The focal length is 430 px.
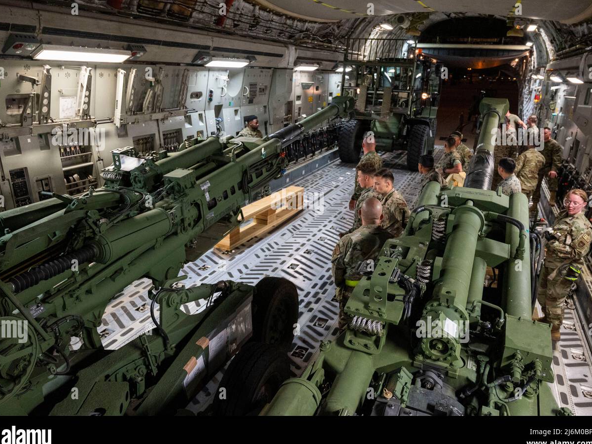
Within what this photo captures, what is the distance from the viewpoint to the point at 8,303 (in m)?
2.44

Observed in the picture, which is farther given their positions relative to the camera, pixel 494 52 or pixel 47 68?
pixel 494 52

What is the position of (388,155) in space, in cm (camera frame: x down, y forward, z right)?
(-226, 1448, 314)

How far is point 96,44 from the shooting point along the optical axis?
221 inches

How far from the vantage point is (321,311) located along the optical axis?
5.41 meters

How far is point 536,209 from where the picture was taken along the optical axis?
8.96 m

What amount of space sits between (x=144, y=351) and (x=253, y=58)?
24.9 feet

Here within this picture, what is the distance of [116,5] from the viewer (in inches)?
219

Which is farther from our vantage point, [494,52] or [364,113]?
[494,52]

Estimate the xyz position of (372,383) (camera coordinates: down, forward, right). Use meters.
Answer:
(1.08, 2.83, 0.51)

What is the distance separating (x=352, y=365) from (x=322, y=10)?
7443mm

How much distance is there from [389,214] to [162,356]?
3221mm

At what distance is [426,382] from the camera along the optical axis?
2717 millimetres

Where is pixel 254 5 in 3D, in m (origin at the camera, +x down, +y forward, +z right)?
(-4.24, 8.38, -0.81)

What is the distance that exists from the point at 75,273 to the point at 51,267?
20 centimetres

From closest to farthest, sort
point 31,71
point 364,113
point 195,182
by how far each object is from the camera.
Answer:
point 195,182 → point 31,71 → point 364,113

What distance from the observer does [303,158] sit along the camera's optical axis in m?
12.5

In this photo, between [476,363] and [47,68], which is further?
[47,68]

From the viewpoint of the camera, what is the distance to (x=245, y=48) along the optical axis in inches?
345

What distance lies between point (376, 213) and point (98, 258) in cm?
271

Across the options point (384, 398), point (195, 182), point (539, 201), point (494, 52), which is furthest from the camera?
point (494, 52)

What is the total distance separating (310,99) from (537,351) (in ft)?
39.6

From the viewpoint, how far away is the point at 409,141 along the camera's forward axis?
478 inches
